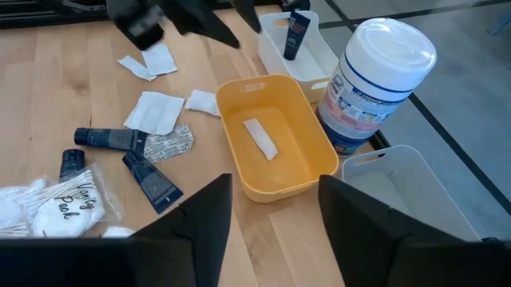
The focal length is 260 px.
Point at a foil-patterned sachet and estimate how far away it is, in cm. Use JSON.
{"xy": [168, 143], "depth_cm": 44.2}
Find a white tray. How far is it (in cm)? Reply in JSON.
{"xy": [318, 57], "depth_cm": 58.0}
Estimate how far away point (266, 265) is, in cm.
36.2
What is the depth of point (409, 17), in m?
2.382
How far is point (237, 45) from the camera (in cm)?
24.5
